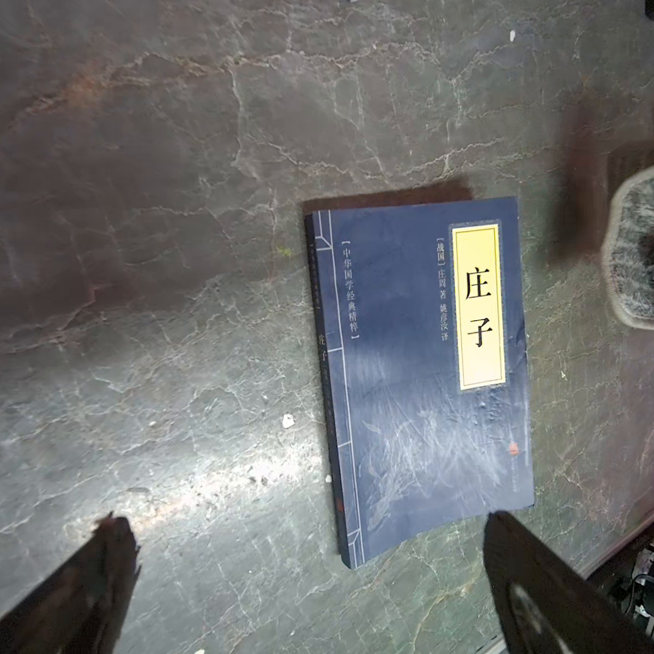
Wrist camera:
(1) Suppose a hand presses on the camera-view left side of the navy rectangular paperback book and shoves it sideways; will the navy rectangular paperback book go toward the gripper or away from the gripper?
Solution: away from the gripper
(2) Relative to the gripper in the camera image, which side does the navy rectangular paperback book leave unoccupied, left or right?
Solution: left
